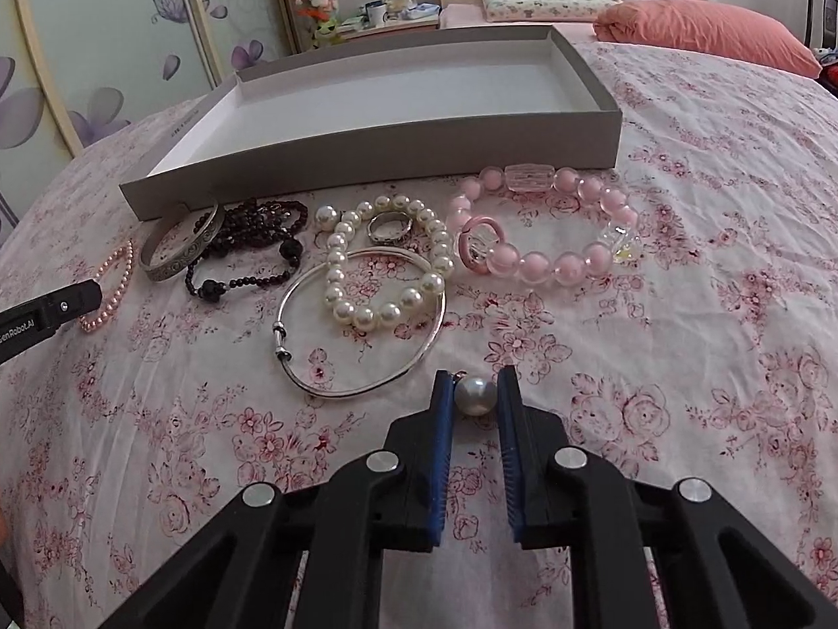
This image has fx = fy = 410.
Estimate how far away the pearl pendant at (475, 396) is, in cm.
13.0
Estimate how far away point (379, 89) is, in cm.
30.2
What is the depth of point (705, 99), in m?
0.276
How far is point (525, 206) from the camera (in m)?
0.189
